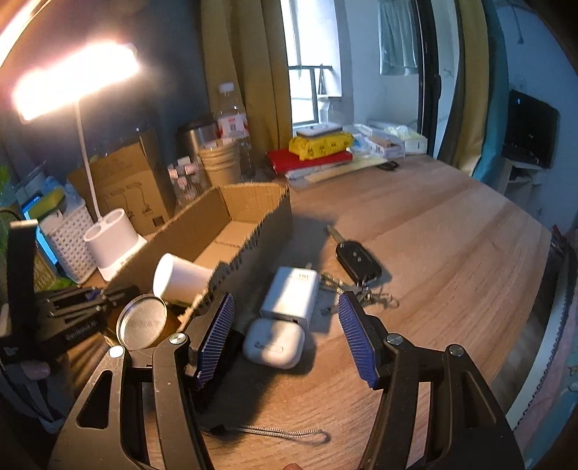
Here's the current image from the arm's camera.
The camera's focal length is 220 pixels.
Q: Distance from point 286,116 to point 423,300?
Options: 26 cm | 47 cm | 15 cm | 84 cm
A: 47 cm
Q: Tell me the distance from the camera to point 185,218.
Options: 13 cm | 28 cm
A: 28 cm
Q: What depth would a depth sensor at the camera report for point 360,85?
Options: 400 cm | 185 cm | 272 cm | 126 cm
A: 185 cm
Q: Which one is closer up, point 212,320 or point 423,300?
Options: point 212,320 | point 423,300
A: point 212,320
Q: What's the distance to point 210,324 from the camera position?
Options: 9 cm | 3 cm | 5 cm
A: 9 cm
Q: Give me the depth of point 306,45.
Options: 257 cm | 167 cm
A: 167 cm
